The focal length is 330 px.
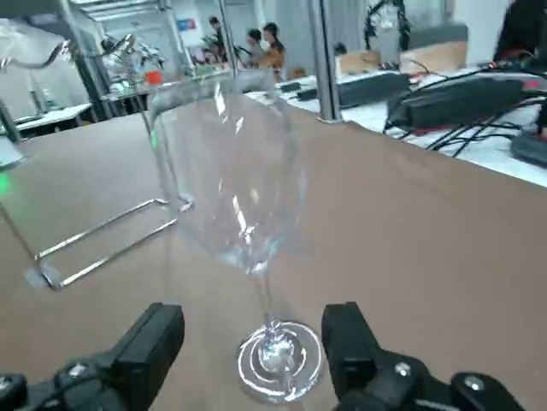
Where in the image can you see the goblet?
[230,196]

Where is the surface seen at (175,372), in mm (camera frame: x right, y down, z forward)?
(-78, 126, 253)

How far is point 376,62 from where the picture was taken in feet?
5.295

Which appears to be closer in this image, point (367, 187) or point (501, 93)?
point (367, 187)

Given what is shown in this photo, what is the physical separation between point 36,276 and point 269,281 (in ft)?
1.036

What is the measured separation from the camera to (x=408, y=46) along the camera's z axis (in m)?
1.437

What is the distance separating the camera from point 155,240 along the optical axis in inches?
17.88

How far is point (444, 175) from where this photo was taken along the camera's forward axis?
463 millimetres

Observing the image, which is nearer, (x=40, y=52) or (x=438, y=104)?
(x=438, y=104)

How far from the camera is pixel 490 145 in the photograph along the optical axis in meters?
0.540

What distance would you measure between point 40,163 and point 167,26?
15.764 ft

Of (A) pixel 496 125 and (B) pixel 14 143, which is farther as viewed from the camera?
(B) pixel 14 143

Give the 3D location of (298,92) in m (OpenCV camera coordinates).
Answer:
(0.086, -0.445, 1.257)

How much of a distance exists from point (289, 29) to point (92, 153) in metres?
4.231

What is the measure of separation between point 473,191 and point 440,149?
17.6 cm

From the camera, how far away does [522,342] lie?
22.2 centimetres

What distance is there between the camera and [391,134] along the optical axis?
684 millimetres

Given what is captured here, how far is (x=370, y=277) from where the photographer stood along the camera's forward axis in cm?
30.8
